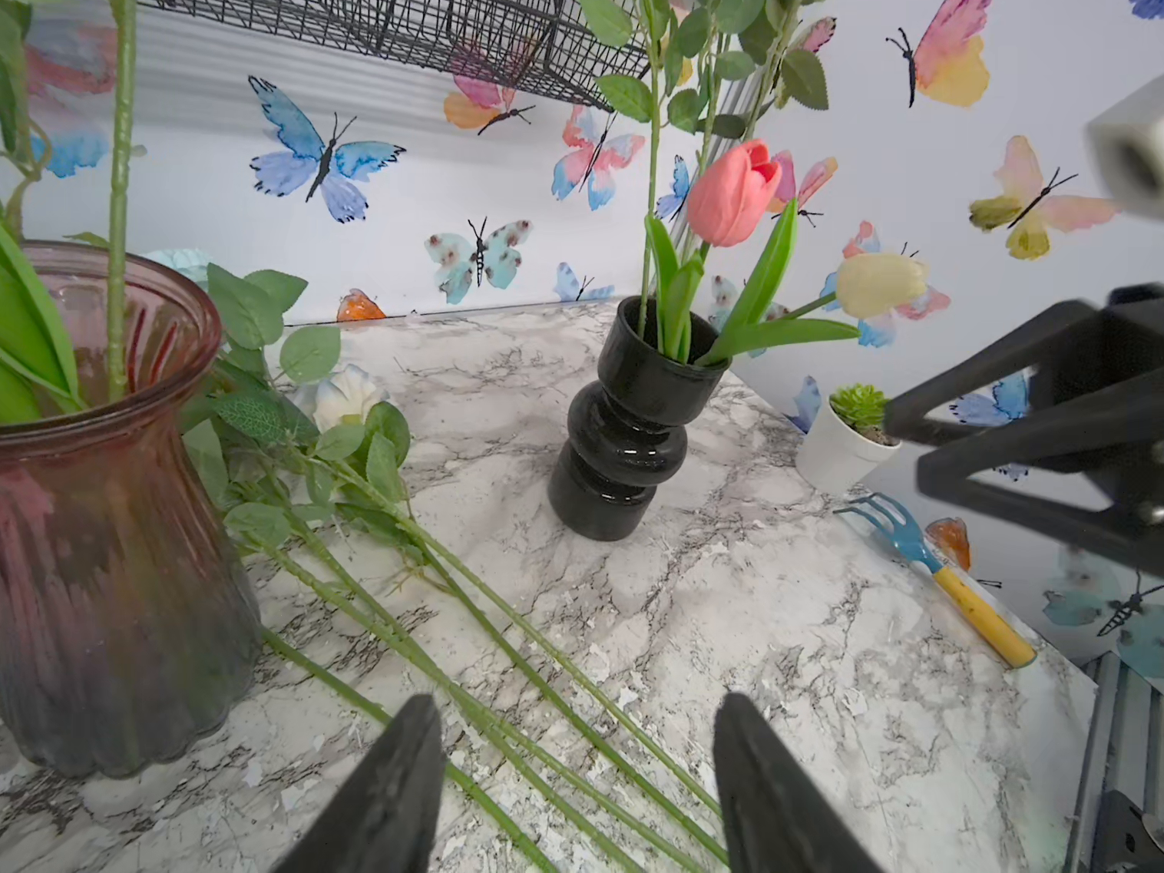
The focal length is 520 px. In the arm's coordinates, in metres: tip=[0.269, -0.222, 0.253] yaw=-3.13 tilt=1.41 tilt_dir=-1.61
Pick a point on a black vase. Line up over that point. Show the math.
Black vase: pixel (623, 444)
Going straight down, the gripper lands: below the image
Error right in the image ≈ 0.088 m
Error up in the image ≈ 0.266 m
Image right, in the arm's axes = (cos(yaw), sin(yaw)) = (cos(-3.13), sin(-3.13)) = (-1.000, -0.012)
Image up, in the arm's axes = (-sin(yaw), cos(yaw)) = (0.012, -1.000)
Move = error right × image right + error up × image up = 0.088 × (-1.000, -0.012) + 0.266 × (0.012, -1.000) = (-0.085, -0.267) m
New position = tip + move = (0.269, -0.222) + (-0.085, -0.267) = (0.184, -0.489) m
Length of the move = √((-0.085)² + (-0.267)²) = 0.280 m
Lined up before the move (within 0.02 m)? 0.280 ≥ 0.02, so no
